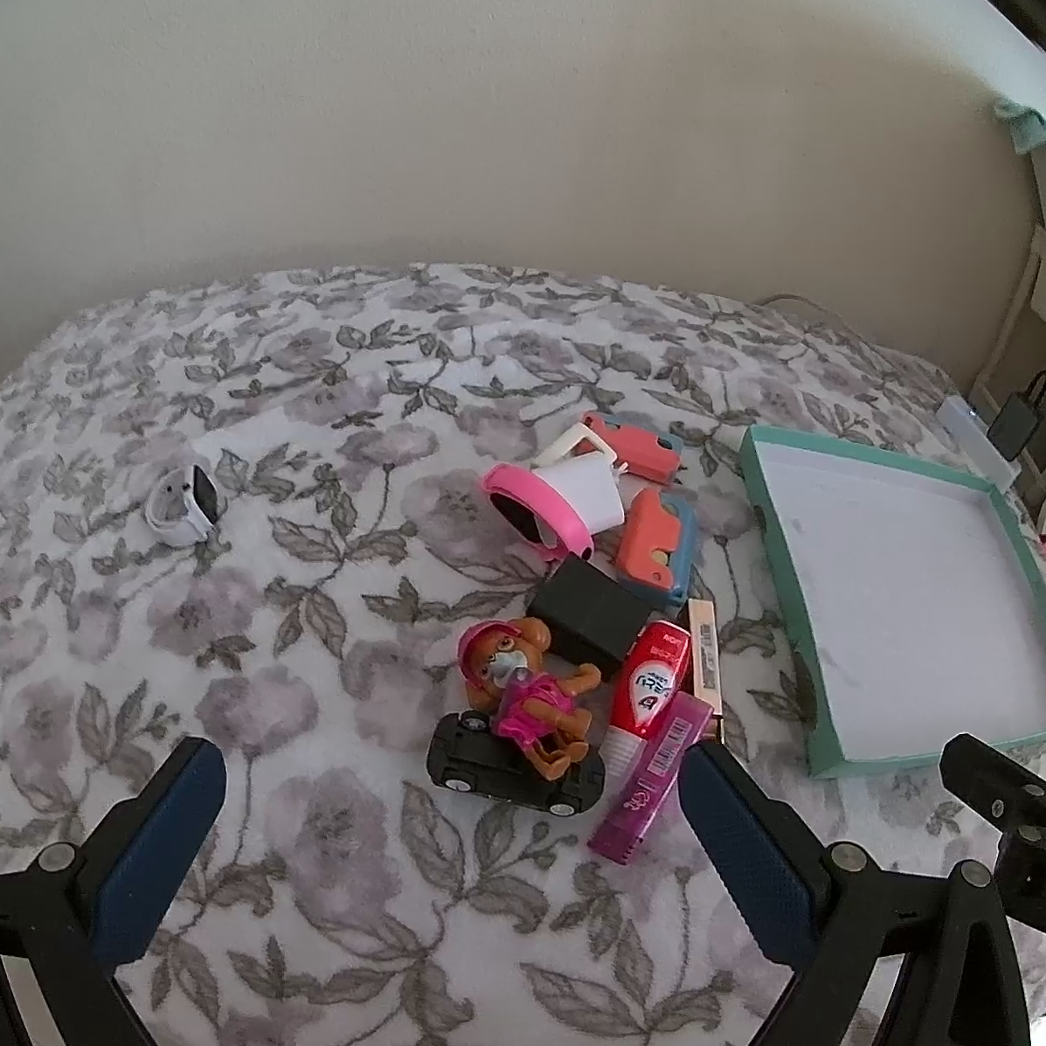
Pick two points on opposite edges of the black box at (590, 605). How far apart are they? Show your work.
Actual size ≈ 4.5 cm
Edge pixels: (560, 656), (608, 576)
Apparent size = √((608 - 560)² + (656 - 576)²) = 93 px
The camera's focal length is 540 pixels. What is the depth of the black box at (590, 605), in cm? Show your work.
Distance from the camera = focal length × actual size / apparent size = 540 × 4.5 / 93 = 26.1 cm
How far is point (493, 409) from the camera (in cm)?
37.0
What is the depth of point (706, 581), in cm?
28.2
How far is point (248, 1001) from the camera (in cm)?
17.2
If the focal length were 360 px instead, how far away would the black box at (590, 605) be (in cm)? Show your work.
Distance from the camera = focal length × actual size / apparent size = 360 × 4.5 / 93 = 17.4 cm
